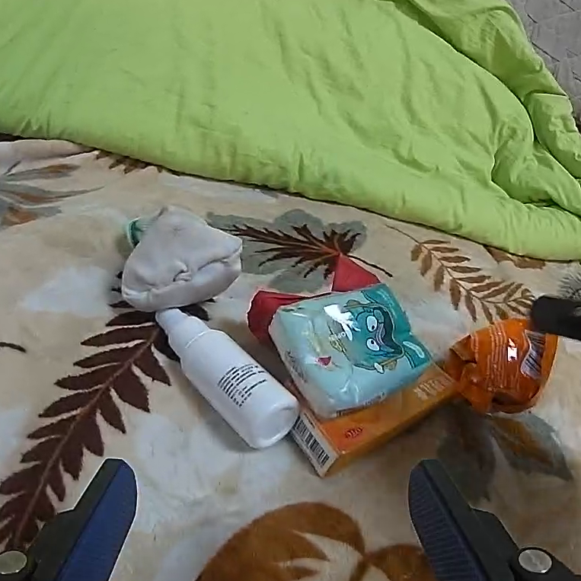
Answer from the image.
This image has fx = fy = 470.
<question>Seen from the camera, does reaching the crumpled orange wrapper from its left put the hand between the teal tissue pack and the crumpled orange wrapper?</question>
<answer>yes</answer>
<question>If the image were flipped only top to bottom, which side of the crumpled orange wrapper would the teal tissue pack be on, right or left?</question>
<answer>left</answer>
